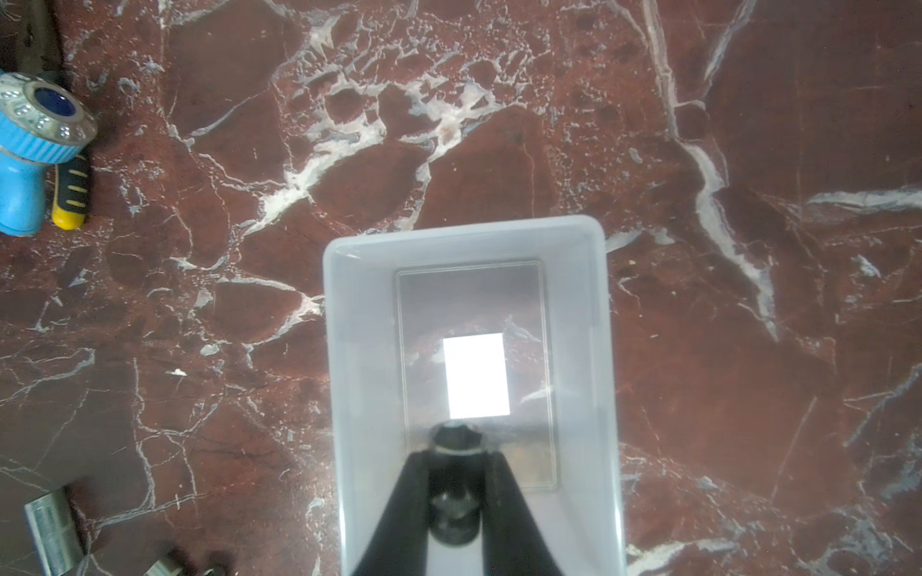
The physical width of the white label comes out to 0.036 m.
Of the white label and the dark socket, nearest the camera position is the dark socket.
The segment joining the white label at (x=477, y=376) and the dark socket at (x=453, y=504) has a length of 0.124 m.
